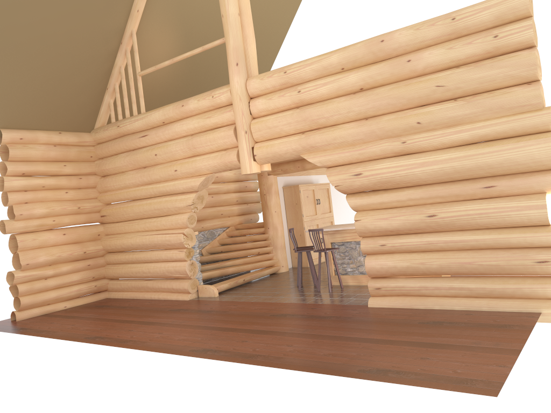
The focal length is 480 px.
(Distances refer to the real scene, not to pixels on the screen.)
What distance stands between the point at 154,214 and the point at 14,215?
323 centimetres

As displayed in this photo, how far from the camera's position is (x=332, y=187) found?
16604 millimetres

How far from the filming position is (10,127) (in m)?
11.0

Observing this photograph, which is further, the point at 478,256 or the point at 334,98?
the point at 334,98

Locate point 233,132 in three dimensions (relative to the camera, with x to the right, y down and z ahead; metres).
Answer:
(-0.86, -1.51, 9.70)

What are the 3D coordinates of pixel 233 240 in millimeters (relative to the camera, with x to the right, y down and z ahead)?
(-1200, 955, 13555)

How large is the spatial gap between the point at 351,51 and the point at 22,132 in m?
7.86

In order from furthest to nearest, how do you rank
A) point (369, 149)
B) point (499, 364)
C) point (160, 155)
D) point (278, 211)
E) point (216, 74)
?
point (216, 74)
point (278, 211)
point (160, 155)
point (369, 149)
point (499, 364)

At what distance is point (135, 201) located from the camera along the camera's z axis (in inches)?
469

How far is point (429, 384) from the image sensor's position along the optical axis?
466 cm

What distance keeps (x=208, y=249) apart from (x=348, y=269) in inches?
175

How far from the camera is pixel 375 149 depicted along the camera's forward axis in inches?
313

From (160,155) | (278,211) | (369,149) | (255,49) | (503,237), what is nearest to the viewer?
(503,237)

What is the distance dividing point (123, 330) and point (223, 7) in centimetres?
649

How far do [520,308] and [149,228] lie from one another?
8223 mm

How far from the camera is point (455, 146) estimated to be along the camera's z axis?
732 centimetres

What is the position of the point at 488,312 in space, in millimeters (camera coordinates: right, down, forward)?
(3089, 1535, 6927)

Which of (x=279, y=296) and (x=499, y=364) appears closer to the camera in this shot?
(x=499, y=364)

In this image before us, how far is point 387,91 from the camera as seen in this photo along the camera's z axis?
7.74 metres

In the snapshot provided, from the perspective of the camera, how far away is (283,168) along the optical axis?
1310cm

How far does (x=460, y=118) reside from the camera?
7116mm

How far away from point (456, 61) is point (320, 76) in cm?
238

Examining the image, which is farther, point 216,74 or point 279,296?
point 216,74
